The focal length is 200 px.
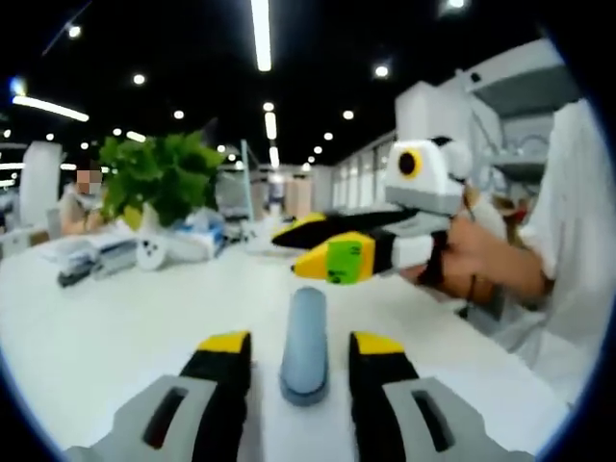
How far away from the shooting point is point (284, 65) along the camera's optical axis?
2113mm

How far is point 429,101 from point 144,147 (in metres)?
2.740

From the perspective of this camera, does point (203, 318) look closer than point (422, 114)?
Yes

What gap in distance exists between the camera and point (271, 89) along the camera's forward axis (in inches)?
108.56

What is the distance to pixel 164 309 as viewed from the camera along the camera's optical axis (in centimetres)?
17.2

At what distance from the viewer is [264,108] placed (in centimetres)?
312.4

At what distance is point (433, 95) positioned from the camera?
1.630m

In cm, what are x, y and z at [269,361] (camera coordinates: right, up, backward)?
(-2.6, -8.8, -12.9)

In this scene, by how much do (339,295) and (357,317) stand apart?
5.2 centimetres

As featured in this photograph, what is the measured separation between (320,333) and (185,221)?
0.393 meters

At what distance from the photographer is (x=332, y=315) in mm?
200

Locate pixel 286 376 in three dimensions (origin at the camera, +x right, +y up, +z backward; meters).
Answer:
(-0.010, -0.064, -0.081)

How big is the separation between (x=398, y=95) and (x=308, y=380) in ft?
11.150

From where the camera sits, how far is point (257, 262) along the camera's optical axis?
0.367 m

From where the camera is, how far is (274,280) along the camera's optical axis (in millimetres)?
287

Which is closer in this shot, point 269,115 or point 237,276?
point 237,276

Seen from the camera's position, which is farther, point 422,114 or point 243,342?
point 422,114
